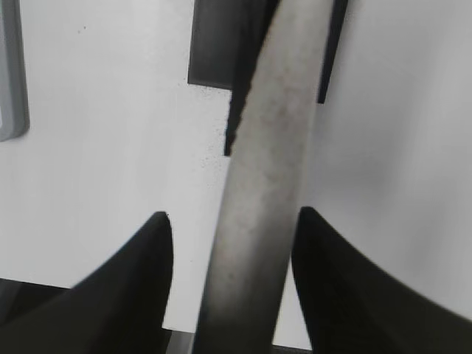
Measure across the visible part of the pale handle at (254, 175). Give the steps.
Actual span ~ 1.6 cm
Edge pixels: (228, 170), (299, 184)
Span in the image = sqrt((299 - 228)**2 + (184 - 170)**2) = 72 px
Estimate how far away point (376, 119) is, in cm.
21.0
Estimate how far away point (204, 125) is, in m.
0.215
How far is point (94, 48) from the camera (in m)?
0.201
